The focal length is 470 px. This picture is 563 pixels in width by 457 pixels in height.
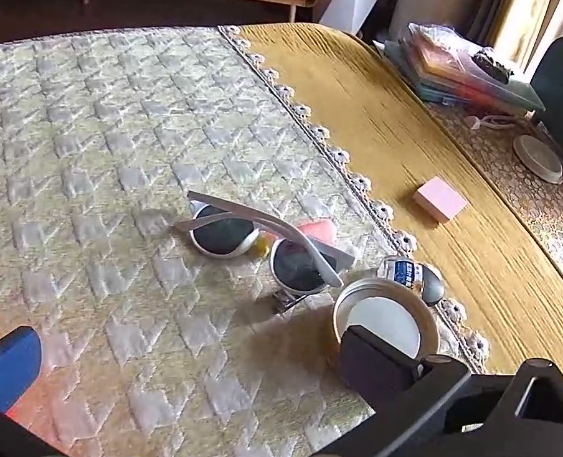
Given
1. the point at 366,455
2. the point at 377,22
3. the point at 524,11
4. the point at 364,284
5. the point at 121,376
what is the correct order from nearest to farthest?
1. the point at 366,455
2. the point at 121,376
3. the point at 364,284
4. the point at 524,11
5. the point at 377,22

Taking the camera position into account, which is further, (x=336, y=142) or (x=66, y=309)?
(x=336, y=142)

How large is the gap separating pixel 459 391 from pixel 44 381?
0.22 m

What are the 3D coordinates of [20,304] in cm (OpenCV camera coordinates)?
(-15.6, 4.7, 24.8)

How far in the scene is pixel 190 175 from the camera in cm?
35.8

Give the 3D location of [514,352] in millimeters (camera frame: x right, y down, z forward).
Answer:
(190, 96, 330)

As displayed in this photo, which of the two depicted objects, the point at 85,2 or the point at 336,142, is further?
the point at 85,2

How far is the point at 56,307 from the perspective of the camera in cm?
25.6

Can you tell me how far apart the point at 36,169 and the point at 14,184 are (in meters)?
0.02

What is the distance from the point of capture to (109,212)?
1.028ft

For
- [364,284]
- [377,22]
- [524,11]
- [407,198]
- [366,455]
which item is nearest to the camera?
[366,455]

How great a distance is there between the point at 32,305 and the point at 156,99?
9.27 inches

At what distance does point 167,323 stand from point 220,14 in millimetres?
1533

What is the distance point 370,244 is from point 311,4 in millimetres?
1442

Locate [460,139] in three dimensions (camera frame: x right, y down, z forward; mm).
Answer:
(217, -102, 522)

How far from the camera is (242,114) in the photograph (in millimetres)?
427

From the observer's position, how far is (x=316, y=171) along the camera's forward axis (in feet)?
1.32

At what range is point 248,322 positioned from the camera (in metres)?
0.29

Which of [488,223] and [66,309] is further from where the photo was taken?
[488,223]

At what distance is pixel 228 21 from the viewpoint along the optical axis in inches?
60.15

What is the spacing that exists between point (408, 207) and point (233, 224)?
0.17 meters

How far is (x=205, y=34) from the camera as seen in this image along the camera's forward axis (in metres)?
0.52

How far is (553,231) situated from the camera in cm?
46.1
